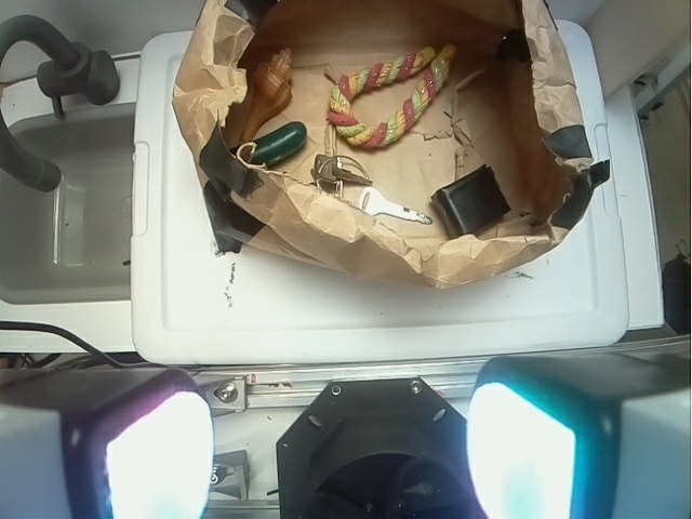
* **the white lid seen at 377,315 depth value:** 29.0 centimetres
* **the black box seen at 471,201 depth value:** 27.2 centimetres
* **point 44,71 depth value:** 26.9 centimetres
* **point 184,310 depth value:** 28.9 centimetres
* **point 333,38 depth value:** 31.0 centimetres
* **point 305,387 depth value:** 28.6 centimetres
